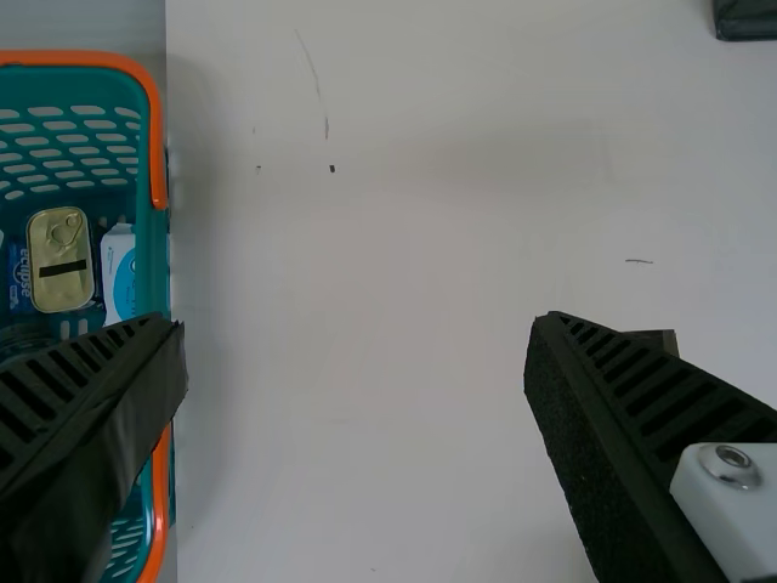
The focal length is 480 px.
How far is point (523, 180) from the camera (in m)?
0.387
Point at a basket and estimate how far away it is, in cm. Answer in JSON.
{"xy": [79, 109], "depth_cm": 37.9}
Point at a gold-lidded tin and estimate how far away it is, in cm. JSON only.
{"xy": [57, 231], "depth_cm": 44.6}
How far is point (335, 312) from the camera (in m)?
0.358
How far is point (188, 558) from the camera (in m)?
0.321
